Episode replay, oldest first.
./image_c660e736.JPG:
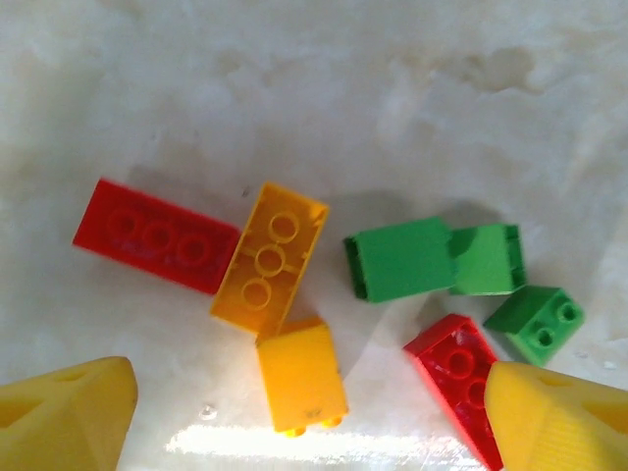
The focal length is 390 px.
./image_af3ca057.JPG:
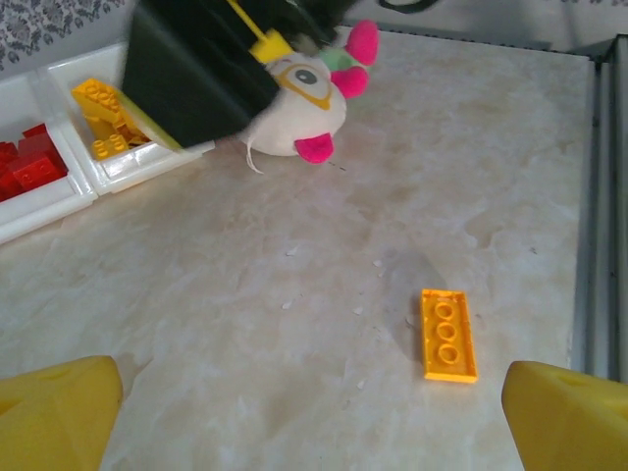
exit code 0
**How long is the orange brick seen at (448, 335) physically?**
65 millimeters

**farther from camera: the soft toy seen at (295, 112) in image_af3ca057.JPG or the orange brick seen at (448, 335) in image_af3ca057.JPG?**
the soft toy

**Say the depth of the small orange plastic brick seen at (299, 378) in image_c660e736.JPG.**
158 millimeters

